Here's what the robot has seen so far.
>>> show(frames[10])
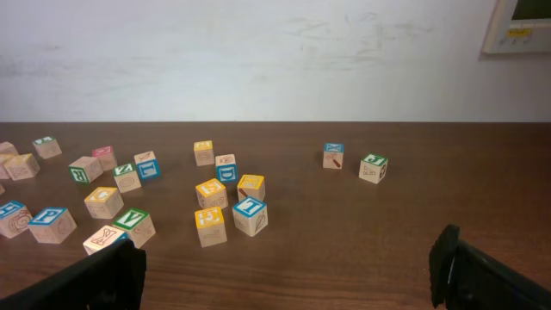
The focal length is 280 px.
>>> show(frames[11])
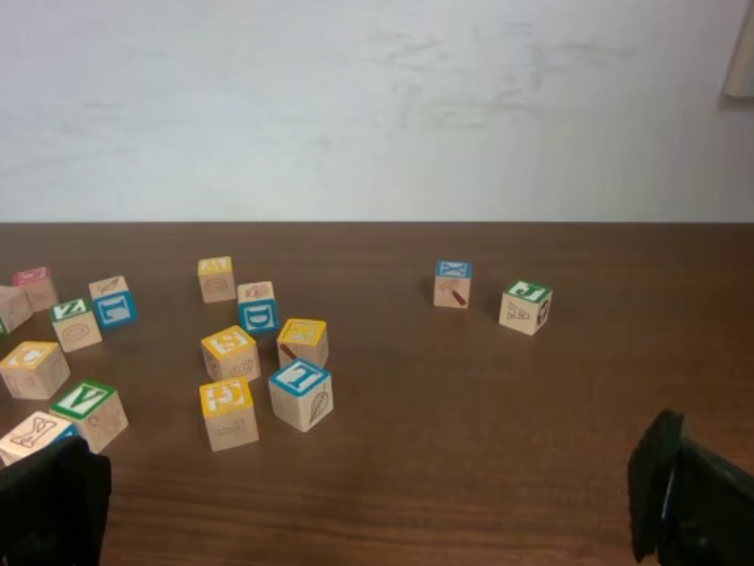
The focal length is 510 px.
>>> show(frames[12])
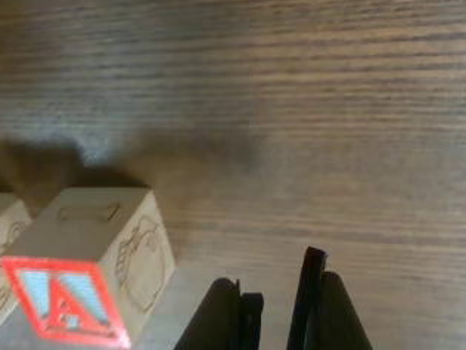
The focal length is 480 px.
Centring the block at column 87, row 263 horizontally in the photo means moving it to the right.
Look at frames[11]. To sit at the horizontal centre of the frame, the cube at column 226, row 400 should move right.
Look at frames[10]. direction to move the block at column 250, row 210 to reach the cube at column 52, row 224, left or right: left
